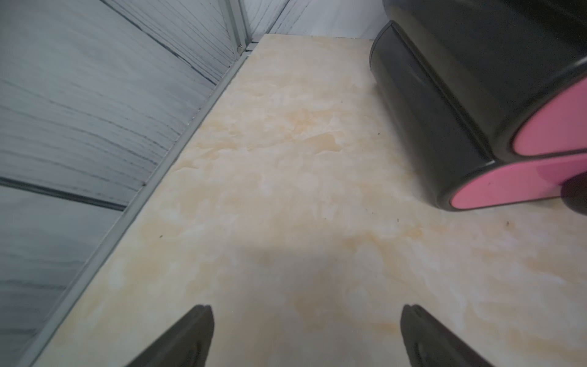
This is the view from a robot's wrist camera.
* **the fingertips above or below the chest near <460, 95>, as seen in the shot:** Below.
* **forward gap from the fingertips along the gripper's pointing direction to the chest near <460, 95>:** 8.1 centimeters.
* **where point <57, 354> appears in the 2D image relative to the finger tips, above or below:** Below.
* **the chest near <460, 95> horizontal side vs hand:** Right.
